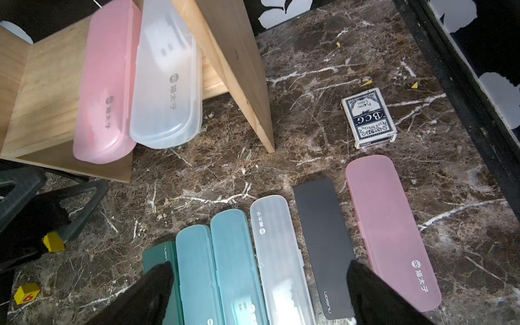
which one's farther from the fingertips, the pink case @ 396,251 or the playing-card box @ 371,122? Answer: the playing-card box
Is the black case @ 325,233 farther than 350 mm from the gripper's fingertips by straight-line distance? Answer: no
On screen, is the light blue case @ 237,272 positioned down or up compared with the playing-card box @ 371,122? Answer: down
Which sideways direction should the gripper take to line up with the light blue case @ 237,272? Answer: left
